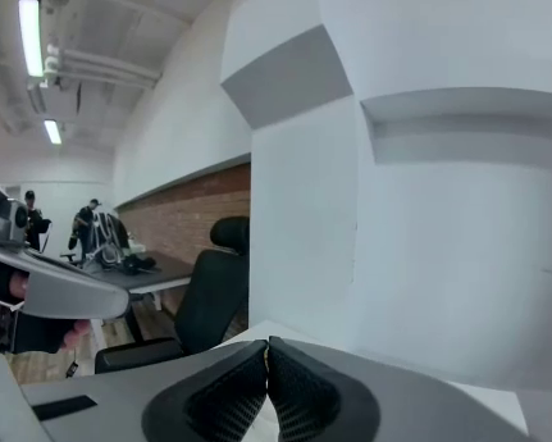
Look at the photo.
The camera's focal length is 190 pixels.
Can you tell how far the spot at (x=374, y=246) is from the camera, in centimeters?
The camera is 59.9 cm from the spot at (x=374, y=246).
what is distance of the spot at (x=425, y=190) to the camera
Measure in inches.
The depth is 20.0 in.
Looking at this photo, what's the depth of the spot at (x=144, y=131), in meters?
That's 1.964 m.
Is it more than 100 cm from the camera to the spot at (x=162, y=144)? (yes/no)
yes
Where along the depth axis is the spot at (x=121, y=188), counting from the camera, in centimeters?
289.0 cm, roughly.
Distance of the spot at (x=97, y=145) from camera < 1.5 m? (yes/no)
no
